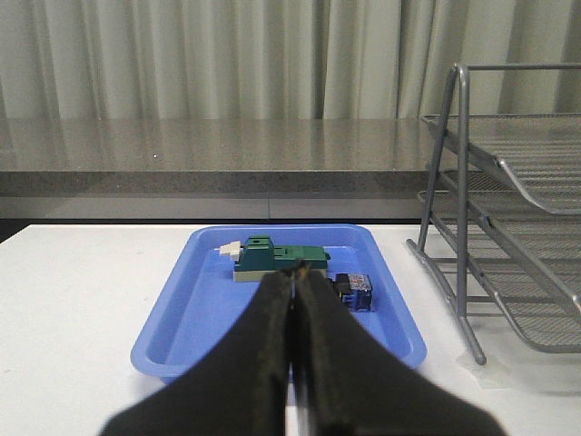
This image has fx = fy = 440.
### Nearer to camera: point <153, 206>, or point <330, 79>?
point <153, 206>

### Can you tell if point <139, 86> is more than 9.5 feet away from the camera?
no

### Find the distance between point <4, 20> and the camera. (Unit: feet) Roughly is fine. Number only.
4

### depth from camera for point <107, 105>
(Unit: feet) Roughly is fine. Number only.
4

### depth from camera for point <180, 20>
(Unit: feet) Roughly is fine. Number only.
4

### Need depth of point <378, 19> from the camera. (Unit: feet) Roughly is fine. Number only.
4

